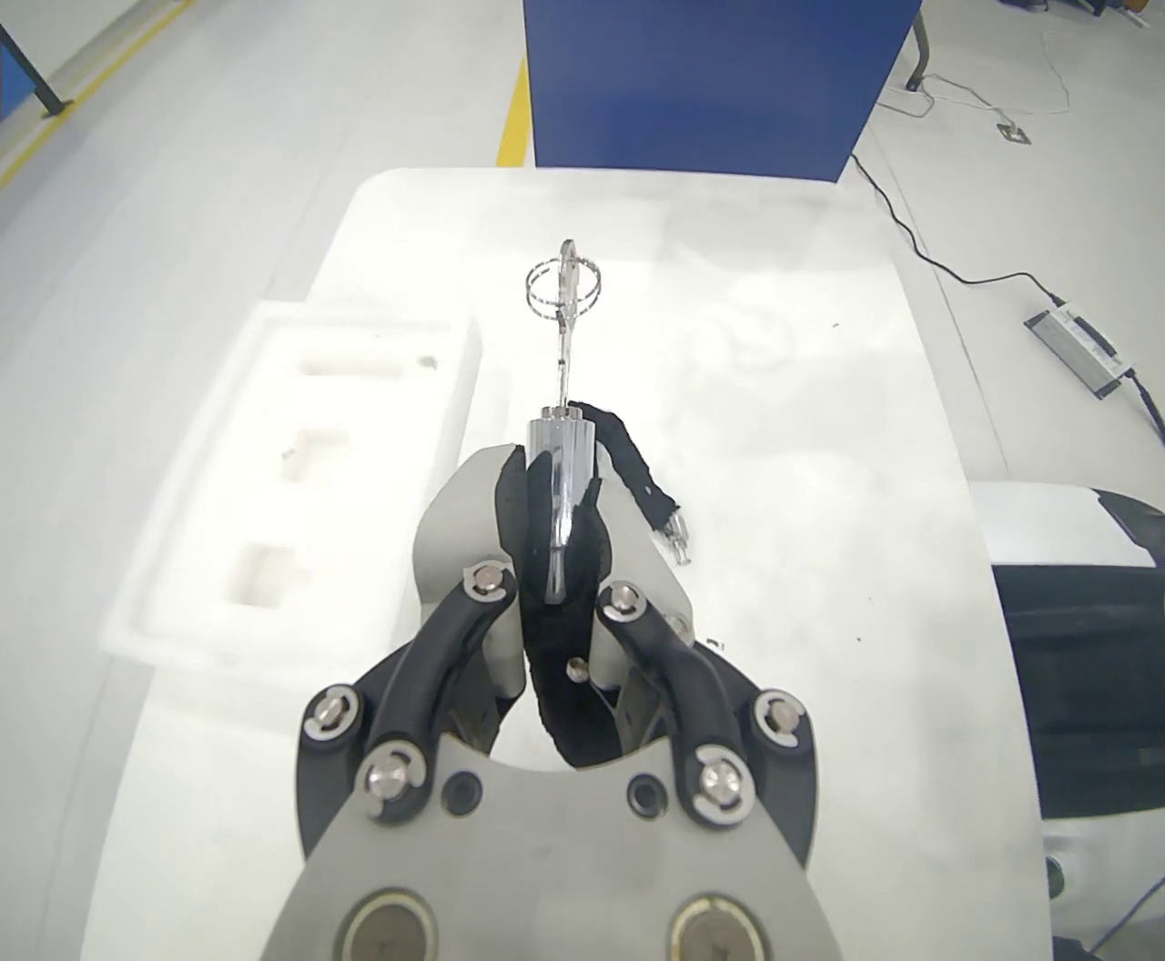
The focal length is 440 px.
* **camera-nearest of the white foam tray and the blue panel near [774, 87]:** white foam tray
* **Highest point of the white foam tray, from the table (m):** 0.040
